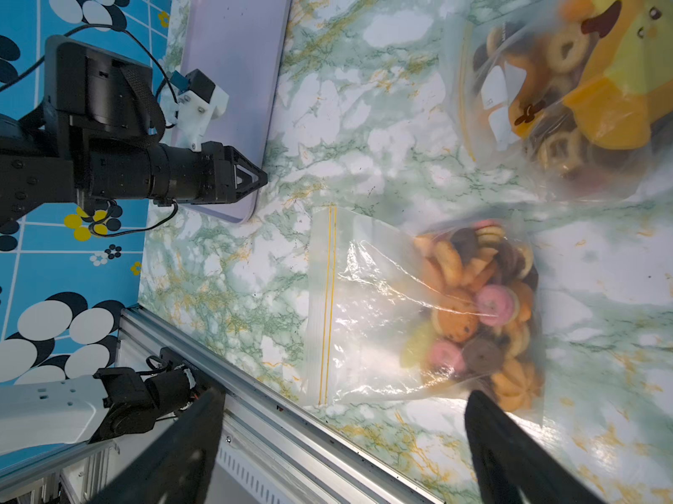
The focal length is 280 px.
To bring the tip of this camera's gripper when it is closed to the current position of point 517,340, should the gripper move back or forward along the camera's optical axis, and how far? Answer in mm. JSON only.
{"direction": "forward", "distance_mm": 126}

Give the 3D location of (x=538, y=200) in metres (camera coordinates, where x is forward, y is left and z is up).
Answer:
(0.247, -0.177, 0.042)

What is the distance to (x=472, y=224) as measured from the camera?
253 millimetres

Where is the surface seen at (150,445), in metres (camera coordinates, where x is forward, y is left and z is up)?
(0.069, 0.045, -0.044)

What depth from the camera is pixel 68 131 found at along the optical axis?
0.23m

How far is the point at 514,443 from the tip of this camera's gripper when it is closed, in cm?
5.1

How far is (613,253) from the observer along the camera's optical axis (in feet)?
0.72

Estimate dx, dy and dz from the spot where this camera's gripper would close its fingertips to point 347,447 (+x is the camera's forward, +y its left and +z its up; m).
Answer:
(0.236, -0.013, -0.164)

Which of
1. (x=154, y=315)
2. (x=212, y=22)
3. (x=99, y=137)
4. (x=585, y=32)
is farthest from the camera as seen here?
(x=154, y=315)

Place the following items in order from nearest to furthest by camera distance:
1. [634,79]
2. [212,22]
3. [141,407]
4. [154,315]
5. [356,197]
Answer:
[634,79]
[356,197]
[141,407]
[212,22]
[154,315]

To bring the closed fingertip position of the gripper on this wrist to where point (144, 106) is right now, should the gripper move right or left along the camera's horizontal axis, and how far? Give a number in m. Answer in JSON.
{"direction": "left", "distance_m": 0.176}

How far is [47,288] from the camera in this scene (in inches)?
22.08

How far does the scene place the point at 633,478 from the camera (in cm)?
21.1

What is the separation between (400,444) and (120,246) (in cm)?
69.0

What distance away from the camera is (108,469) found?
643 millimetres

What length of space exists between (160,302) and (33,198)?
1.299ft

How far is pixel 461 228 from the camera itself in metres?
0.28

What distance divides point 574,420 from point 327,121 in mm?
374

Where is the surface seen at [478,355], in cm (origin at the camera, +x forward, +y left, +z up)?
(23.5, -11.8, -8.0)

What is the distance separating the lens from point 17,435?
32.5 cm

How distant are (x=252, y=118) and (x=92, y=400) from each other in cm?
43.4

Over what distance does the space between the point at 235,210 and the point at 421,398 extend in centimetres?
35.4

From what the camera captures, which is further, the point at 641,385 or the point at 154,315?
the point at 154,315

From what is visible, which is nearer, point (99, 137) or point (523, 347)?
point (523, 347)

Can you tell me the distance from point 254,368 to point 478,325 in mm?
318

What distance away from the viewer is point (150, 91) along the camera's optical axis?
0.837 feet

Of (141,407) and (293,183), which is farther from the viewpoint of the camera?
(141,407)
